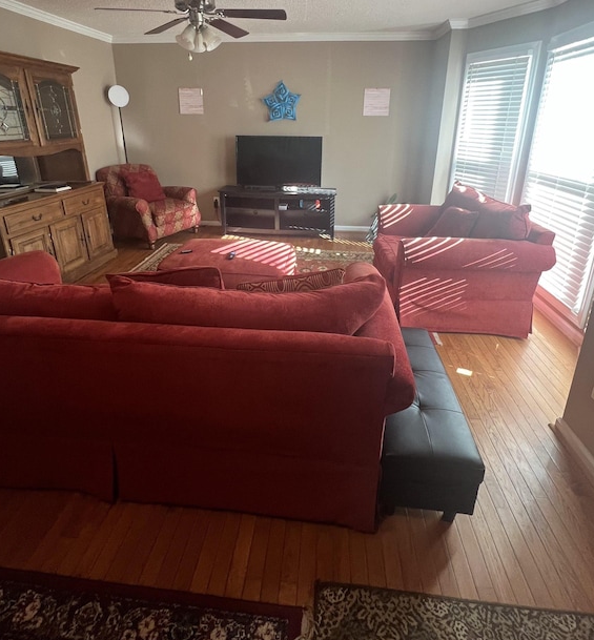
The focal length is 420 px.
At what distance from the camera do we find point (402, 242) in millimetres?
2936

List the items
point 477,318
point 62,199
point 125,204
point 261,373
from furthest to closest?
1. point 125,204
2. point 62,199
3. point 477,318
4. point 261,373

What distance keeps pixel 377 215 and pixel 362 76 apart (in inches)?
91.6

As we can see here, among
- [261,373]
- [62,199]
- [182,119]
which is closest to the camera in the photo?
[261,373]

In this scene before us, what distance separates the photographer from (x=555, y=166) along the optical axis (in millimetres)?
3446

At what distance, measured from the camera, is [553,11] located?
3.50 meters

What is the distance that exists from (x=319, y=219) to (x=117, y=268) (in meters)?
2.60

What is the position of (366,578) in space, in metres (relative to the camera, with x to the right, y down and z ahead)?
(0.24, 0.88, 1.47)

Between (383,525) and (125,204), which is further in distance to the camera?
(125,204)

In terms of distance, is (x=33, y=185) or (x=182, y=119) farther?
(x=182, y=119)

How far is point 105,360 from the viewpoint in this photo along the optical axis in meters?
1.40

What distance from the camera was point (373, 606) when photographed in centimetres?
138

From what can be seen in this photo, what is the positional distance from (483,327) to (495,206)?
914 millimetres

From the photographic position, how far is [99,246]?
451 centimetres

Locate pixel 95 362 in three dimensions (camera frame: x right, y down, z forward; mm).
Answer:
(-672, 139, 1405)

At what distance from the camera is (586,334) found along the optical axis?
1980mm

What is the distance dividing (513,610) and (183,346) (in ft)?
4.45

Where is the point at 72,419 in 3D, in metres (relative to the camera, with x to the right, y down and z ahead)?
(-0.83, 0.37, 1.55)

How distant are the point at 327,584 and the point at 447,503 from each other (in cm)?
51

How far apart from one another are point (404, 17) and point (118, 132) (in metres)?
3.84

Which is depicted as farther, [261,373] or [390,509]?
[390,509]

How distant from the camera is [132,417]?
4.93ft

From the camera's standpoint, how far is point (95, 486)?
1.69m
